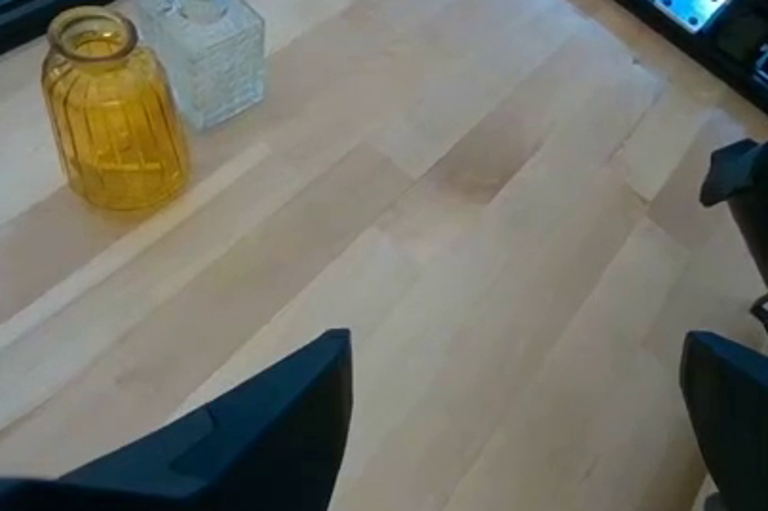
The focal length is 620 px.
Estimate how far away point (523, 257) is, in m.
0.425
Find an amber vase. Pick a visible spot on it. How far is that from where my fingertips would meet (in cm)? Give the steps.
Where the fingertips would meet: at (516, 355), depth ≈ 11.0 cm
Amber vase: at (122, 147), depth ≈ 31.6 cm
Forward = object depth - fingertip depth = 31.6 - 11.0 = 20.6 cm
Right of the fingertips ≈ -18.4 cm
Down from the fingertips ≈ -7.1 cm
Total distance = √(forward² + right² + down²) = √(20.6² + (-18.4)² + (-7.1)²) = 28.5 cm
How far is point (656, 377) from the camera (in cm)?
41.1
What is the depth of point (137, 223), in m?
0.357
